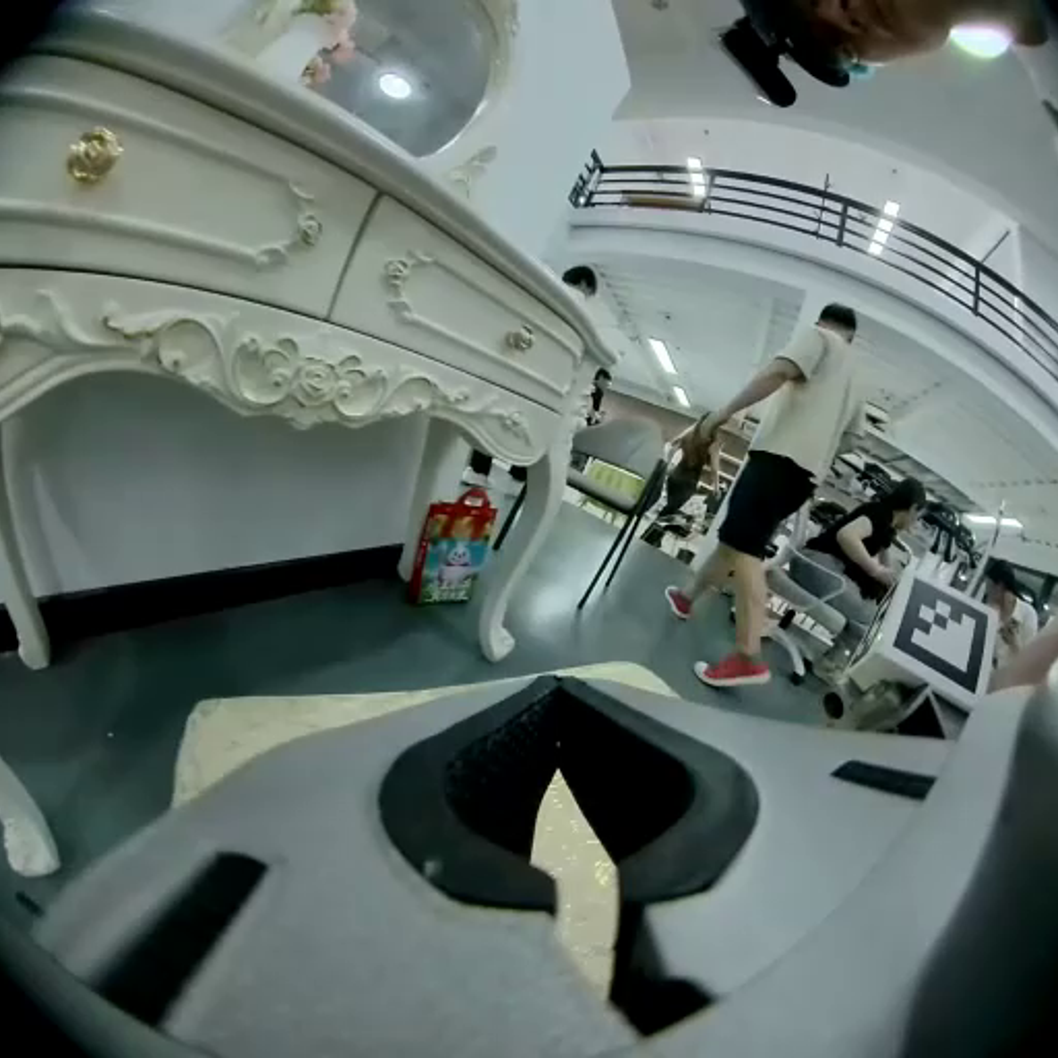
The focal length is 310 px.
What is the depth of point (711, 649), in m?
1.251
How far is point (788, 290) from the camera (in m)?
1.720
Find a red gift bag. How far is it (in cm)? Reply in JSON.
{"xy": [451, 552], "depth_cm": 81.2}
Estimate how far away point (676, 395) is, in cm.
484.7
